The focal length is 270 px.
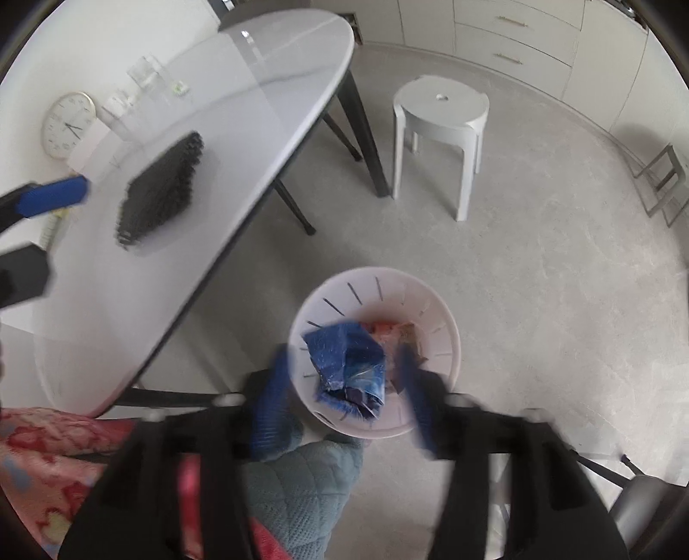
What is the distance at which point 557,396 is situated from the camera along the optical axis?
65.8 centimetres

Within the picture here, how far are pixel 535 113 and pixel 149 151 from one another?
179.8cm

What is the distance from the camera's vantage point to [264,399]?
7.6 centimetres

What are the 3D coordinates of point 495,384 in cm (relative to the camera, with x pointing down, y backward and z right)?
(33.4, -74.2, 51.0)

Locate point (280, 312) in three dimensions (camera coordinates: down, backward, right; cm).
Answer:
(10.4, -98.5, -23.5)

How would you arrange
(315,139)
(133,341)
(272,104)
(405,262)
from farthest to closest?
(315,139) → (405,262) → (272,104) → (133,341)

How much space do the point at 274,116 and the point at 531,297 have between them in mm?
963

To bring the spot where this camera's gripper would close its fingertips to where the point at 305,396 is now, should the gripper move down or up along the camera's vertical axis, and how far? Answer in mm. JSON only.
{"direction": "down", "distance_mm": 130}

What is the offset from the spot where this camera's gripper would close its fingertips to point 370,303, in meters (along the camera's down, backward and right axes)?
(0.000, -0.379, 0.052)

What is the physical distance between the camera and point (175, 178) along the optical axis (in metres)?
0.212

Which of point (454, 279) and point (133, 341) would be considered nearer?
point (133, 341)

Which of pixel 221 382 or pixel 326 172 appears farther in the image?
pixel 326 172

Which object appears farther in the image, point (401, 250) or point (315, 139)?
point (315, 139)

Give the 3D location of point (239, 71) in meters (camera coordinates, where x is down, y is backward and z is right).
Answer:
(-0.366, -0.320, -0.178)

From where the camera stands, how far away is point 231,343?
0.996 meters

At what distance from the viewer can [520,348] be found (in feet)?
2.466

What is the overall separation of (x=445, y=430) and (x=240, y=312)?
3.495 ft

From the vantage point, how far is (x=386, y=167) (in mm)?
1081

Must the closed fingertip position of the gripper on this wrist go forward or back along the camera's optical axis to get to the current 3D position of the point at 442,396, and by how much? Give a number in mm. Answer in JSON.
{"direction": "back", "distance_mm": 55}

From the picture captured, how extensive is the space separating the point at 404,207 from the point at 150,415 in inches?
41.28

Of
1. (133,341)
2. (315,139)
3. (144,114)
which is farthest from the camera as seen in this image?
(315,139)

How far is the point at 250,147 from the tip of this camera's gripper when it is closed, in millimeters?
220

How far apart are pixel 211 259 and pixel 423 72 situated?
1.858 m

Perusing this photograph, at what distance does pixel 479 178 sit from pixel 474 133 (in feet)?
1.493

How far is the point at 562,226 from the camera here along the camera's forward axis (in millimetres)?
824

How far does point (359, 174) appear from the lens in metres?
1.099

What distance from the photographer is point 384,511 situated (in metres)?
0.691
